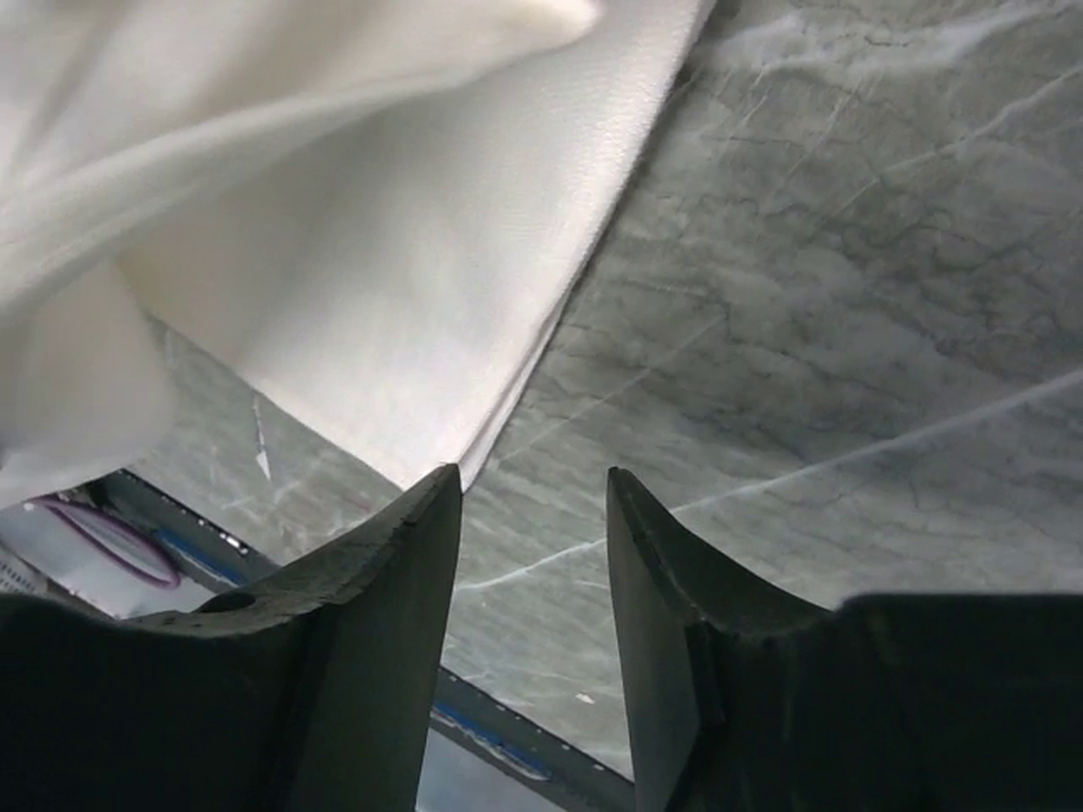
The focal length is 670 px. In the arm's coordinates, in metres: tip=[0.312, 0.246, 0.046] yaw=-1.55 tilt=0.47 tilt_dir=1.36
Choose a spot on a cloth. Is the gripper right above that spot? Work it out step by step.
Cloth: pixel (356, 193)
Where the gripper would land: (587, 401)
Gap right in the picture ≈ -0.059 m
Gap up in the picture ≈ 0.044 m
Picture right, in the arm's axes = (cos(yaw), sin(yaw)) = (cos(-1.55), sin(-1.55)) = (0.021, -1.000)
Picture up, in the arm's axes = (-sin(yaw), cos(yaw)) = (1.000, 0.021)
Move = gap right · picture right + gap up · picture up = -0.059 · (0.021, -1.000) + 0.044 · (1.000, 0.021) = (0.043, 0.060) m
New position = tip + move = (0.312, 0.246) + (0.043, 0.060) = (0.355, 0.306) m
Length of the move = √(0.043² + 0.060²) = 0.074 m
Lined up (within 0.02 m)? 0.074 ≥ 0.02, so no
